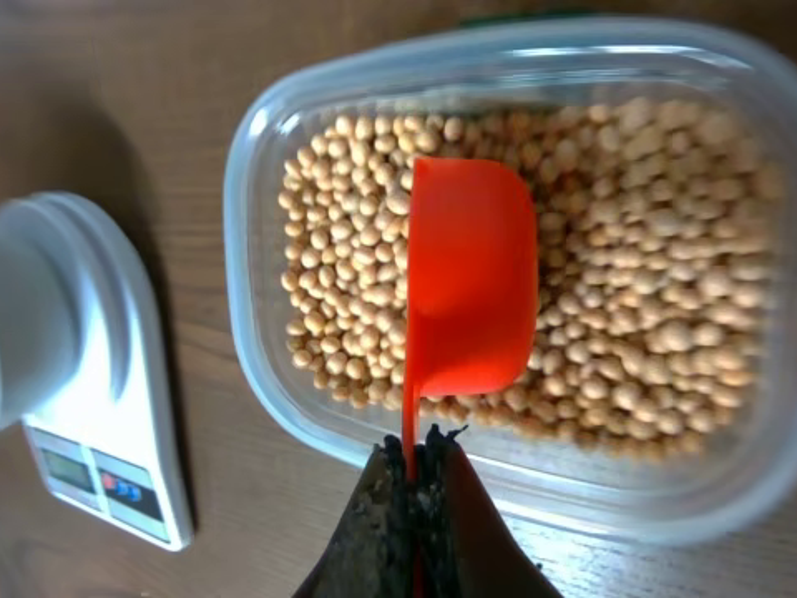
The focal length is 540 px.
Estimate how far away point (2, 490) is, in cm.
48.9
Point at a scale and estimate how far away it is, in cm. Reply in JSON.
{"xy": [98, 429], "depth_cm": 33.7}
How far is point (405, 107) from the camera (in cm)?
14.9
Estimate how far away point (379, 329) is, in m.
0.17
